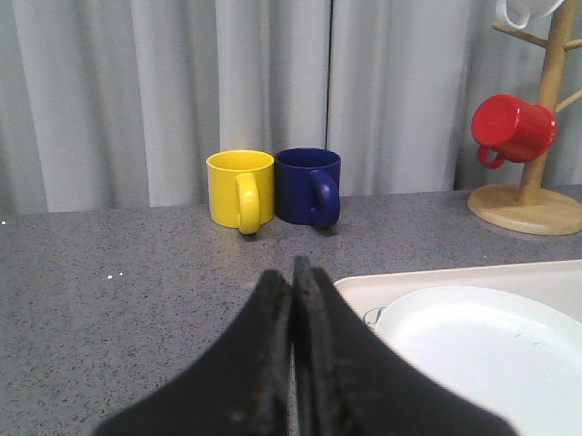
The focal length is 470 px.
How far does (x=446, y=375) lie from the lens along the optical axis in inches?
14.84

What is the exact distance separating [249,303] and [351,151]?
1.965 ft

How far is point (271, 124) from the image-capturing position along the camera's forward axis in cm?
67.6

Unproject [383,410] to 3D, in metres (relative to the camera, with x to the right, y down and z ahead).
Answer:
(0.012, 0.025, 0.062)

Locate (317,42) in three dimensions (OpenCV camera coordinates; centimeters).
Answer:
(3.5, -23.2, 61.4)

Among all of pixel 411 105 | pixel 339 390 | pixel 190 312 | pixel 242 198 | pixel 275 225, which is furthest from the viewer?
pixel 411 105

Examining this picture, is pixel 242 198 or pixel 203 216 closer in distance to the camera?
pixel 242 198

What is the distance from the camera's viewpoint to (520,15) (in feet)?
1.702

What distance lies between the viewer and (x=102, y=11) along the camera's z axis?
0.607m

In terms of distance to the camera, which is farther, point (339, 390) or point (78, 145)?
point (78, 145)

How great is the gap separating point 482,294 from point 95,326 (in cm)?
35.4

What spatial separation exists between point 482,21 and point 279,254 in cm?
42.2

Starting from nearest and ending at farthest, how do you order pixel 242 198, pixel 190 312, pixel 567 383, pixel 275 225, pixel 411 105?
pixel 567 383 < pixel 190 312 < pixel 242 198 < pixel 275 225 < pixel 411 105

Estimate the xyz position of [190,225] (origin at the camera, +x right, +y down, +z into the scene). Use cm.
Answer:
(-13.3, 1.0, 62.5)

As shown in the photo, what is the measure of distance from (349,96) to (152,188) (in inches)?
12.08

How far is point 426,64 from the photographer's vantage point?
25.20 inches

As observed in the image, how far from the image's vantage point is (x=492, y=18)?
2.096ft

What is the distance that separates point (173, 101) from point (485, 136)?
40.1cm

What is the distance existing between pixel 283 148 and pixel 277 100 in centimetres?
7.0

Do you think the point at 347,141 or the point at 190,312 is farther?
the point at 347,141

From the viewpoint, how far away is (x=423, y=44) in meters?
0.631

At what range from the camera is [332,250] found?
561 millimetres

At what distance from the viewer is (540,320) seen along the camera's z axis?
0.416 m
